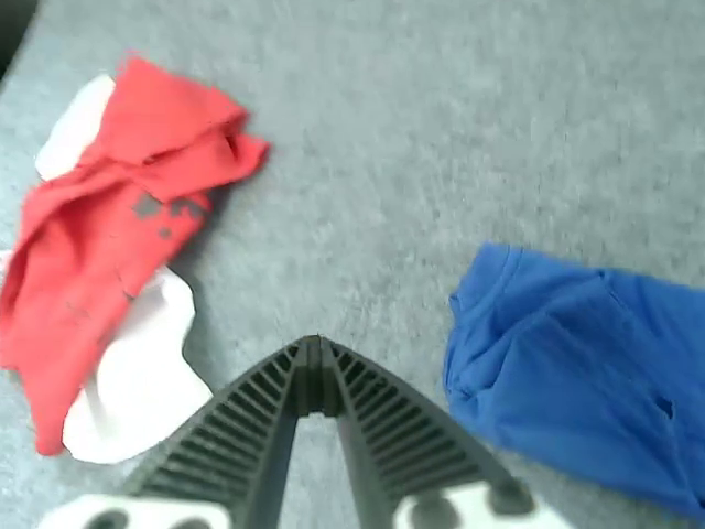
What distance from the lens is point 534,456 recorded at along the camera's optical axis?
11.09 inches

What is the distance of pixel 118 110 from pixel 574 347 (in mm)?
348

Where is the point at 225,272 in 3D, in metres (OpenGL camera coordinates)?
(-0.093, -0.005, -0.368)

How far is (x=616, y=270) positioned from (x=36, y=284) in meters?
0.388

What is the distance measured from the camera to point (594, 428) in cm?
28.4

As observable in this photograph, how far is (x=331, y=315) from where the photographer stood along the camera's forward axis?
0.344 m

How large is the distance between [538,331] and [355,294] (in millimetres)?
121

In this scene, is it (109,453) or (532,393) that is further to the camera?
(109,453)

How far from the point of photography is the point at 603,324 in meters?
0.295

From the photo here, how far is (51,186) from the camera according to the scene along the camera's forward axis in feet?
1.178

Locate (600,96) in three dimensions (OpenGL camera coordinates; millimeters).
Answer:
(188, 127, -375)

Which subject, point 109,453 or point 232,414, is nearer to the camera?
point 232,414

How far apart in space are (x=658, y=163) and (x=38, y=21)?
57.5 centimetres

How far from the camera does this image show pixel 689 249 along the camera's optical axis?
32.6cm

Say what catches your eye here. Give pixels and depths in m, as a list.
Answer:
- white shirt [132,385]: 0.322 m
- crumpled red shirt [121,208]: 0.358 m

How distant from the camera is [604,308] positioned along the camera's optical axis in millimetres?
293

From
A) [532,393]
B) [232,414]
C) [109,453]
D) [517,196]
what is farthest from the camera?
[517,196]

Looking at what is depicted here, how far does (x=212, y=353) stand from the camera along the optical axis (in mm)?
348
